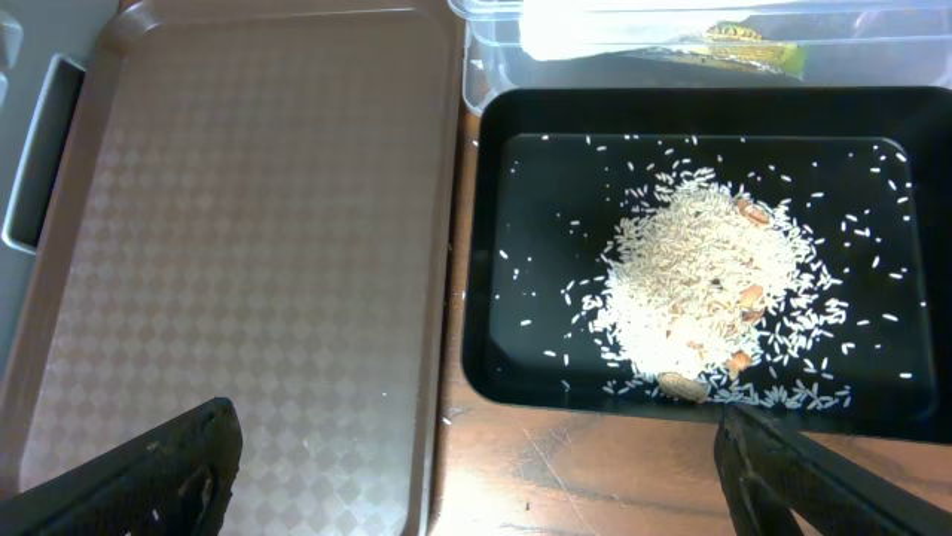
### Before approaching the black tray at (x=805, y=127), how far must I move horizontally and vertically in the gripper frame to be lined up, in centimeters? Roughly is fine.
Shift 21 centimeters to the right and 3 centimeters up.

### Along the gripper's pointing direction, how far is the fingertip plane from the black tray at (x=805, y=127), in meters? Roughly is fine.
0.24 meters in the pointing direction.

